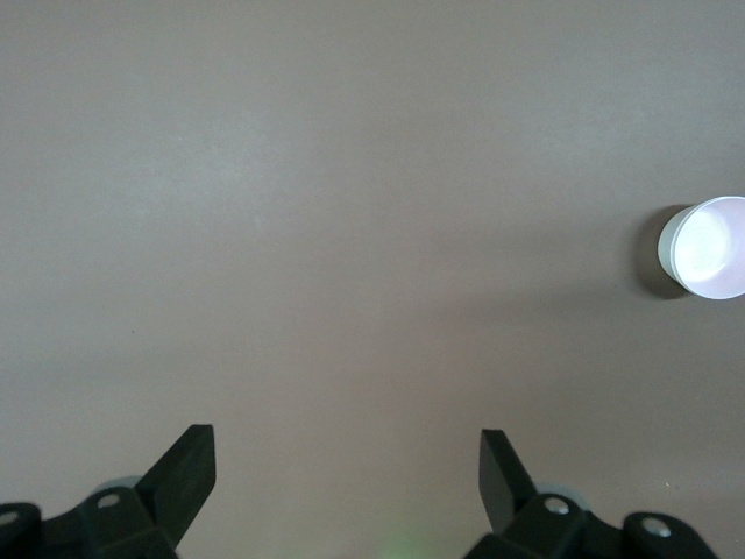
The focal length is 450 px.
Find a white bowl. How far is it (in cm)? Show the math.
Location: (702, 241)
Edges: (701, 204), (701, 296)
Apparent size = 296 − 204 = 92 px
True size ≈ 11.0 cm
Distance = focal length × true size ÷ apparent size = 450 × 11.0 ÷ 92 = 53.8 cm
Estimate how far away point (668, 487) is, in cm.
61.8
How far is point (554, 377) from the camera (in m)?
0.59
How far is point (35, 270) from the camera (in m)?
0.57
